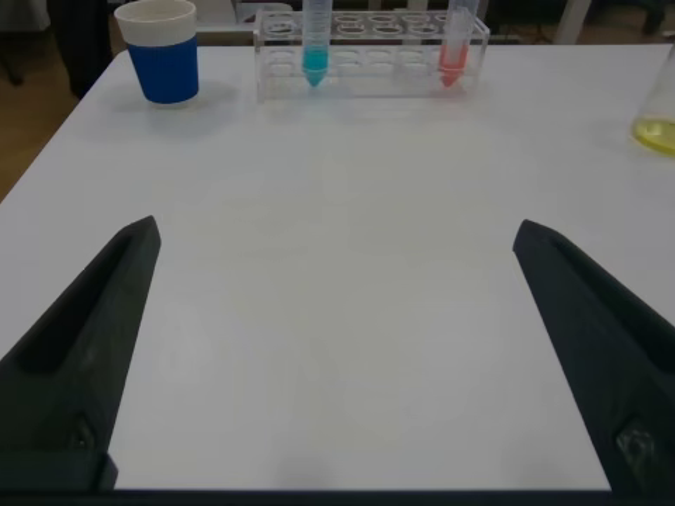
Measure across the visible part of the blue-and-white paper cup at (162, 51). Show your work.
Physical size ≈ 6.3 cm
Edge pixels: (130, 53), (196, 50)
Size in the image = √((196 − 130)² + (53 − 50)²) = 66 px
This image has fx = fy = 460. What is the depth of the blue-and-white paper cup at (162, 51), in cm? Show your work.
Distance = focal length × physical size ÷ size in the image = 460 × 6.3 ÷ 66 = 43.9 cm
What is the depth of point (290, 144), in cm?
42.9
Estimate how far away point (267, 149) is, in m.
0.42
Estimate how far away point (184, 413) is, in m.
0.24
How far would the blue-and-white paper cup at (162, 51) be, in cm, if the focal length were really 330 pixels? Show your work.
Distance = focal length × physical size ÷ size in the image = 330 × 6.3 ÷ 66 = 31.5 cm
